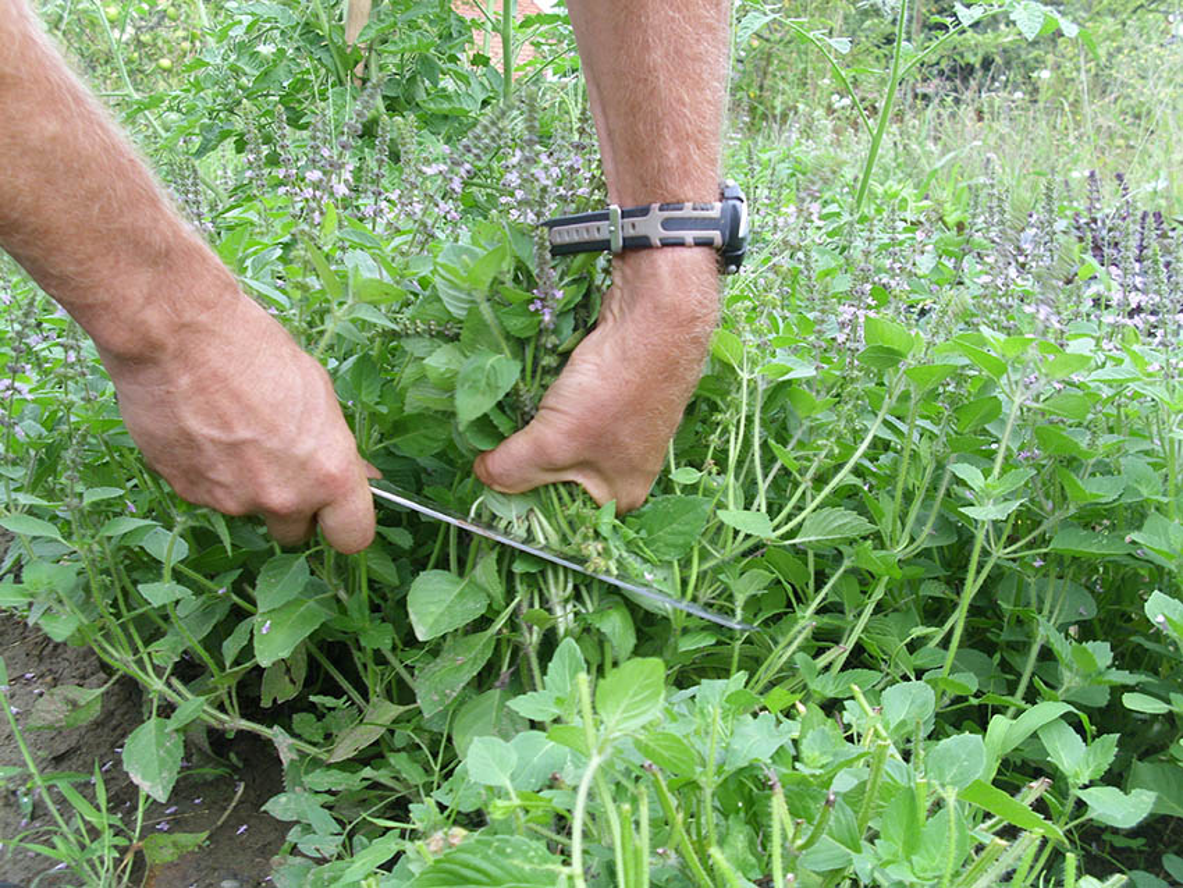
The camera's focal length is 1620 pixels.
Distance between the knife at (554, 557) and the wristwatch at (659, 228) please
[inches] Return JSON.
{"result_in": 6.5}
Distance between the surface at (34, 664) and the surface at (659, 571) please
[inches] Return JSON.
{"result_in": 16.6}
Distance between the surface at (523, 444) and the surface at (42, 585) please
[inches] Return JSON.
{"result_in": 9.4}
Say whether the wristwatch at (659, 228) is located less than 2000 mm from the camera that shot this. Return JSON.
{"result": true}
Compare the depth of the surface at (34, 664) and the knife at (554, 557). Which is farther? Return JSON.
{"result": "surface at (34, 664)"}
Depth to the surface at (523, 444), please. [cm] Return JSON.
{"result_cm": 76.7}
